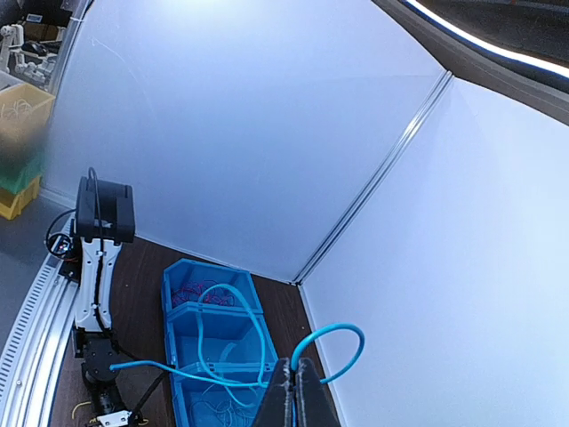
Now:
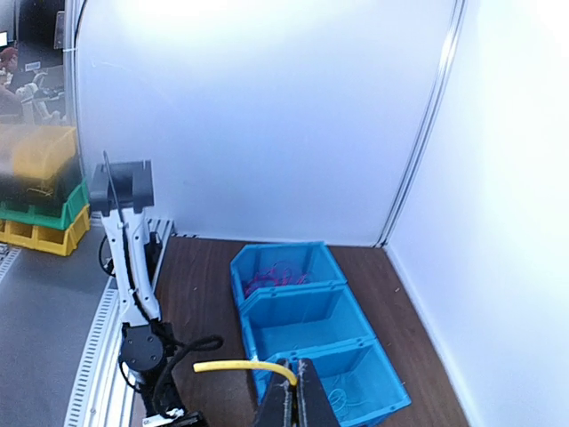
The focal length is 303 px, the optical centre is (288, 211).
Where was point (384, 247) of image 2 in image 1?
[298, 287]
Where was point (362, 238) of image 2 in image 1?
[280, 274]
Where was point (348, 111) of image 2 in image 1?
[302, 163]
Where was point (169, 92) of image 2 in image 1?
[153, 96]
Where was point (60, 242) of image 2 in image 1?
[9, 205]
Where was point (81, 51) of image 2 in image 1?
[86, 25]
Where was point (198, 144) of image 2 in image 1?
[162, 152]
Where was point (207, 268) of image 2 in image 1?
[140, 268]
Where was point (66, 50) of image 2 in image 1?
[73, 18]
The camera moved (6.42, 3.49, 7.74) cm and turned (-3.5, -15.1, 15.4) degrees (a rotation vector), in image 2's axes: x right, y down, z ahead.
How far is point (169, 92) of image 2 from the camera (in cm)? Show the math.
Same point in image 1: (153, 96)
Lens distortion: too large to triangulate
Estimated depth ~ 69.0 cm
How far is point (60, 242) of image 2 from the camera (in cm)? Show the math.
Same point in image 1: (9, 205)
Lens distortion: too large to triangulate
Estimated depth ~ 66.0 cm
